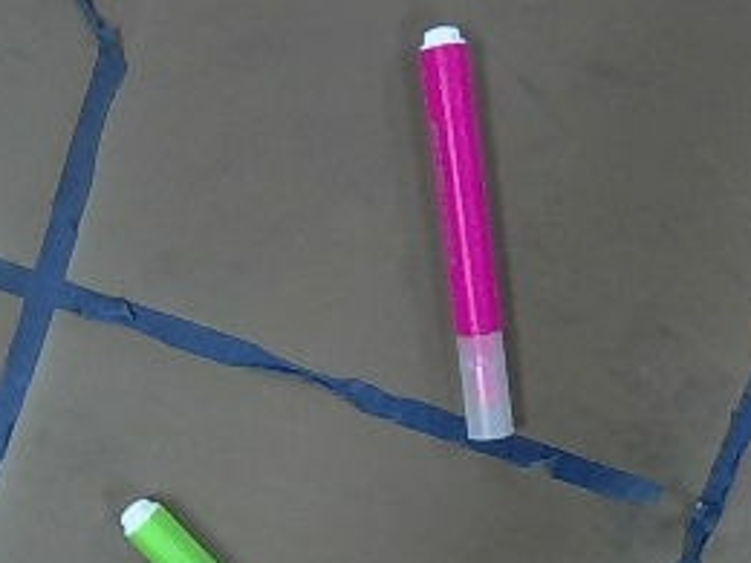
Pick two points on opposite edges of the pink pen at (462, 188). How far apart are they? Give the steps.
True size ≈ 13.3 cm
Endpoints: (441, 26), (494, 436)
Size in the image = √((494 - 441)² + (436 - 26)²) = 413 px
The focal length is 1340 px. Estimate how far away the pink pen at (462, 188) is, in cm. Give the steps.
Depth = focal length × true size / size in the image = 1340 × 13.3 / 413 = 43.2 cm
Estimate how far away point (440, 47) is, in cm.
42.5
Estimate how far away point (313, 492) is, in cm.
45.5
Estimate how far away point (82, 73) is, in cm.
43.0
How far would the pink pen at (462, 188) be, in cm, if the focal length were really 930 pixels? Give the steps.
Depth = focal length × true size / size in the image = 930 × 13.3 / 413 = 29.9 cm
